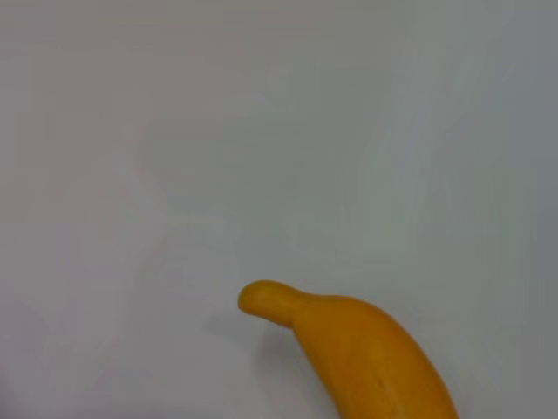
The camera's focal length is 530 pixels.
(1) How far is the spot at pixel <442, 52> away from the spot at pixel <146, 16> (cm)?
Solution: approx. 21.5 cm
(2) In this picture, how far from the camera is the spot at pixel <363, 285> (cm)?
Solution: approx. 26.8 cm
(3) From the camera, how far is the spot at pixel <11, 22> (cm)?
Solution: approx. 40.2 cm
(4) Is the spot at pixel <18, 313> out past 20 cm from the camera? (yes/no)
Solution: yes
